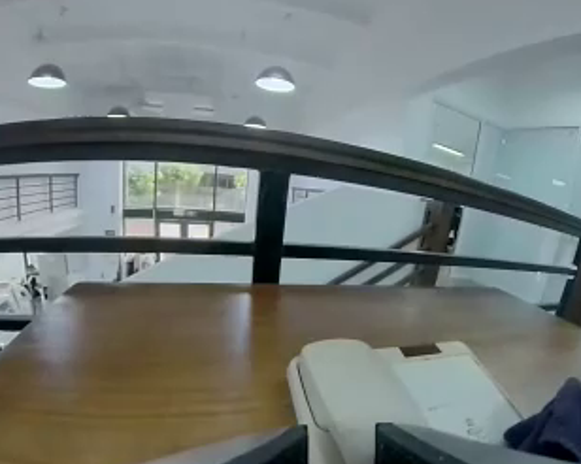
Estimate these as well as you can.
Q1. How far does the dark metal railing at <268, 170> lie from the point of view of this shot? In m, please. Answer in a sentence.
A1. The camera is 0.567 meters from the dark metal railing at <268, 170>.

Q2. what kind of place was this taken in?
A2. it's indoors on an upper level, looking out over a bright open space with white walls.

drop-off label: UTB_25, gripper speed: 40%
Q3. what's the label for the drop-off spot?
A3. the drop-off label is UTB_25.

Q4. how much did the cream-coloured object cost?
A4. i can't tell its price from a photo.

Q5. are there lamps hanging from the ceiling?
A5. yes, there are

